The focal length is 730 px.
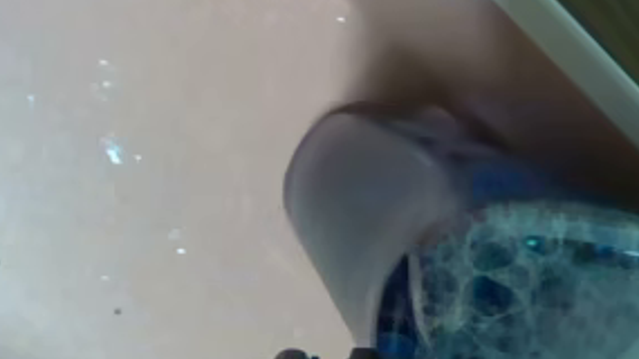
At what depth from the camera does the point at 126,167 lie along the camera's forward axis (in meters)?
0.17

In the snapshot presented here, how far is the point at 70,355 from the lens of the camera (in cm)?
18.2

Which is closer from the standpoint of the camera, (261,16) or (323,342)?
(261,16)

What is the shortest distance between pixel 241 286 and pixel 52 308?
46mm

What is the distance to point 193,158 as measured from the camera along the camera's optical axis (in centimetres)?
17.8

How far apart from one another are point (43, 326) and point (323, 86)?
0.296 ft

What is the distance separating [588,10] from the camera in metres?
0.19

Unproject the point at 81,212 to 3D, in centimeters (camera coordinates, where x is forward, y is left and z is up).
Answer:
(17.5, 5.7, -0.8)

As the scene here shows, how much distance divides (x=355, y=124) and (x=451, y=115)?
25 millimetres

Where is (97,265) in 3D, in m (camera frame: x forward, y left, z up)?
(0.179, 0.054, -0.021)

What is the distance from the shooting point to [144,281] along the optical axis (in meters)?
0.18

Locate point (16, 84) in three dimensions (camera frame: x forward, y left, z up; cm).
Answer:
(16.7, 7.0, 2.2)

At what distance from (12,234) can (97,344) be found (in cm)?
3.4

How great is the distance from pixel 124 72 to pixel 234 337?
72mm

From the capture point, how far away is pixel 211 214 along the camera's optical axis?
181 mm

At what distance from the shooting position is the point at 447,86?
177mm

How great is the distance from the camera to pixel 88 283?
0.18 meters

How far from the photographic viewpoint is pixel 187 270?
18.3cm
